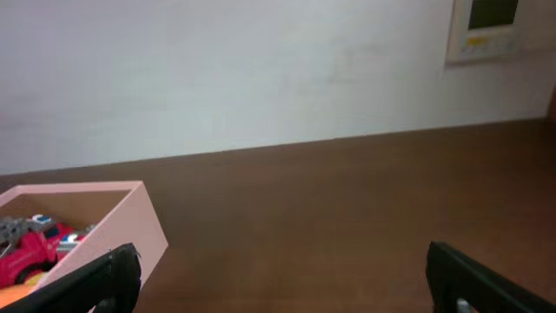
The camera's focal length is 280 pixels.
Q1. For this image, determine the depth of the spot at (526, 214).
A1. 0.351m

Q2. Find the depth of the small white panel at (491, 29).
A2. 0.525m

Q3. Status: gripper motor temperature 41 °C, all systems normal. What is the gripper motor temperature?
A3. The gripper motor temperature is 41 °C.

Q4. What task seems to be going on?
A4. Possibly handling or tidying toys

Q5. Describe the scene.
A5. A dark brown surface stretches in front of a pale wall, with an open pink box holding colourful toy-like items at the left. A white panel with a dark screen is on the wall at the upper right. Two dark gripper fingers show at the lower edges of the view.

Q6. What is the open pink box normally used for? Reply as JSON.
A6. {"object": "open pink box", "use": "holding and storing items"}

